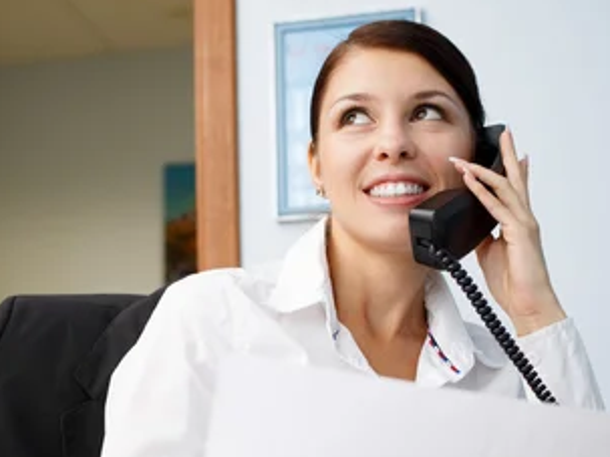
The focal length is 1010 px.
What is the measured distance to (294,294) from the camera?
1191mm

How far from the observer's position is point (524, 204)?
1278 mm

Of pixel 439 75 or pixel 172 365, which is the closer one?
pixel 172 365

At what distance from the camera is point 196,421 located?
994 millimetres

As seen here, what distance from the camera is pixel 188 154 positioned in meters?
4.66

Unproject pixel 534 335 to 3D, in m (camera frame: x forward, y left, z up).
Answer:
(1.18, -0.27, -0.12)

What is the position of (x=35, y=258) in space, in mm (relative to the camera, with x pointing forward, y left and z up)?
(4781, 1285, -143)

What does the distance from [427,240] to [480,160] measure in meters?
0.20

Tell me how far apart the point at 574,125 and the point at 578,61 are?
122mm

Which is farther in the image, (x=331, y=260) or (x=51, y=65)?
(x=51, y=65)

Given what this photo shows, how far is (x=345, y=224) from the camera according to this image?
1292 millimetres

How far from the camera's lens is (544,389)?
1129mm

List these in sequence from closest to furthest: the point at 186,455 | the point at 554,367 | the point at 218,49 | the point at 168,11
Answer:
the point at 186,455 → the point at 554,367 → the point at 218,49 → the point at 168,11

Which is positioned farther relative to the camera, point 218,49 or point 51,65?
point 51,65

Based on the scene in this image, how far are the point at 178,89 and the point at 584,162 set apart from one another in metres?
3.13

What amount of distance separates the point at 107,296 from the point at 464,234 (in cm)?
44

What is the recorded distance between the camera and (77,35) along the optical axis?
181 inches

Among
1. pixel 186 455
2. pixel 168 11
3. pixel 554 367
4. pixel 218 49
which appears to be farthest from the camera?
pixel 168 11

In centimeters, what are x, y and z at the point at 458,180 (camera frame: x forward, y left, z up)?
(131, -19, 6)

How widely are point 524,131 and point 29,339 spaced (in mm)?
1081

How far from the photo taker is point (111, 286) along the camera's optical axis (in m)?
4.65

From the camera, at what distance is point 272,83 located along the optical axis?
200 cm

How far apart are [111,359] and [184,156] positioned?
3598mm
